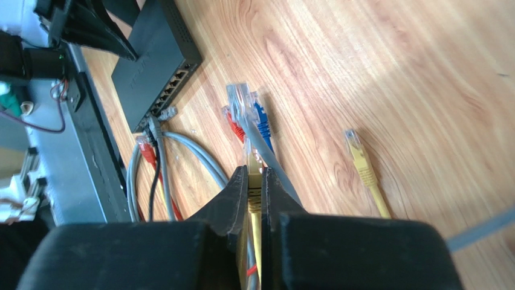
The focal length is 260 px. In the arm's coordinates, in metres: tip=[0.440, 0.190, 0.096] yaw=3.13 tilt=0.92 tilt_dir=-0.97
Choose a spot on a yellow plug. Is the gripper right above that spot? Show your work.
Yellow plug: pixel (356, 150)
Going straight down, the gripper lands at: (316, 149)
Offset right in the picture ≈ 0.034 m
Offset up in the picture ≈ 0.003 m
Picture right, in the arm's axes = (cos(yaw), sin(yaw)) = (cos(3.13), sin(3.13)) = (-1.000, 0.012)
Picture up, in the arm's axes = (-sin(yaw), cos(yaw)) = (-0.012, -1.000)
Move = offset right * picture right + offset up * picture up = 0.034 * (-1.000, 0.012) + 0.003 * (-0.012, -1.000) = (-0.034, -0.003) m
Target = tip + move = (0.440, 0.190) + (-0.034, -0.003) = (0.406, 0.187) m
Length of the move = sqrt((-0.034)^2 + (-0.003)^2) = 0.034 m
Lined up (within 0.02 m)? 0.034 >= 0.02, so no
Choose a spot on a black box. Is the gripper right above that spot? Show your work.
Black box: pixel (150, 78)
Going straight down, the gripper lands at: (316, 149)
Offset right in the picture ≈ -0.208 m
Offset up in the picture ≈ 0.066 m
Picture right, in the arm's axes = (cos(yaw), sin(yaw)) = (cos(3.13), sin(3.13)) = (-1.000, 0.012)
Picture up, in the arm's axes = (-sin(yaw), cos(yaw)) = (-0.012, -1.000)
Move = offset right * picture right + offset up * picture up = -0.208 * (-1.000, 0.012) + 0.066 * (-0.012, -1.000) = (0.207, -0.068) m
Target = tip + move = (0.440, 0.190) + (0.207, -0.068) = (0.647, 0.122) m
Length of the move = sqrt(0.207^2 + (-0.068)^2) = 0.218 m
Lined up (within 0.02 m)? 0.218 >= 0.02, so no
